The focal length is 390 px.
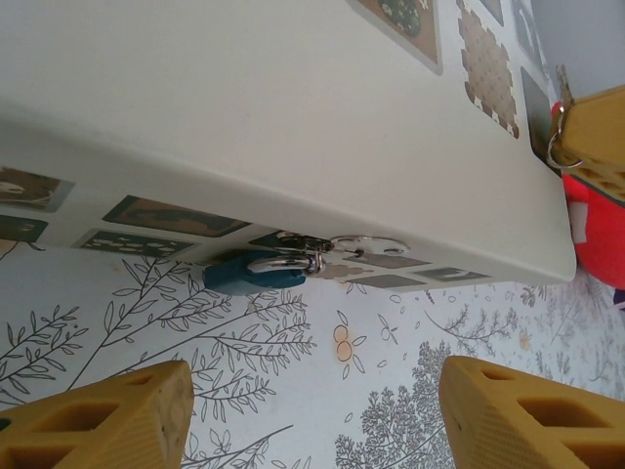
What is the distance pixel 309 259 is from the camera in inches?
3.97

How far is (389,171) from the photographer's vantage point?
3.13 inches

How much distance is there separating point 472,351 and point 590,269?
27.6cm

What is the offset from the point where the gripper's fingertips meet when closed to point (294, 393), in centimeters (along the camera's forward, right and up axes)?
(6.1, -0.7, -2.9)

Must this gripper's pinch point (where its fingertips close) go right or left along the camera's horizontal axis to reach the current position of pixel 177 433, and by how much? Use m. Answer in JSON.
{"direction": "left", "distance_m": 0.031}

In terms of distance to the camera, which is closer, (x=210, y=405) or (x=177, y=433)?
(x=177, y=433)

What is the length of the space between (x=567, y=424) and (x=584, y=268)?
0.459 meters

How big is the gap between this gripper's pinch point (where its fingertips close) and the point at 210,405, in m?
0.057

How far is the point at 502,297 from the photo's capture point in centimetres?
29.8

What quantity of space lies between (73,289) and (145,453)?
6.1 cm

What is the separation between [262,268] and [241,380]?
0.182ft

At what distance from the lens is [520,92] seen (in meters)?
0.144

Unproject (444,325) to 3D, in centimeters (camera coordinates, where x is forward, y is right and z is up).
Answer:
(23.6, 8.4, -5.6)

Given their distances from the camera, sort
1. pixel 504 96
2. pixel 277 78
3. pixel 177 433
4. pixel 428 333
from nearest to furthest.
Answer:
pixel 277 78
pixel 177 433
pixel 504 96
pixel 428 333

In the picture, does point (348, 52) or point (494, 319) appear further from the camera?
point (494, 319)

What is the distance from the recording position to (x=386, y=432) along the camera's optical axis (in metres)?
0.185

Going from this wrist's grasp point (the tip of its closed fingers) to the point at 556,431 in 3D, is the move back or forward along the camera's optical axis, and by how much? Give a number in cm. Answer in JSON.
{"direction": "back", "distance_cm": 3.4}

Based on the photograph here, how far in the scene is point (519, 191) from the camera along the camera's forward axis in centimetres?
12.4

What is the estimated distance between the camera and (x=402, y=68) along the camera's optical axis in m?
0.090

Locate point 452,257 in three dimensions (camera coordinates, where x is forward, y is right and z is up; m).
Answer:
(0.103, 0.039, -0.006)

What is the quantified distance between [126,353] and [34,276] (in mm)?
34

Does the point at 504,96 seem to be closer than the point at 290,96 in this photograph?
No

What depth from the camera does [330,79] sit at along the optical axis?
72 mm

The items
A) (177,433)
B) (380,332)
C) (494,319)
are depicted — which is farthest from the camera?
(494,319)

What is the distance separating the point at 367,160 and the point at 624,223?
45.5 centimetres

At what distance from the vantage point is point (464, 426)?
82 mm

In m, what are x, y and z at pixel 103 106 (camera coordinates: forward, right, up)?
(0.046, -0.025, 0.015)
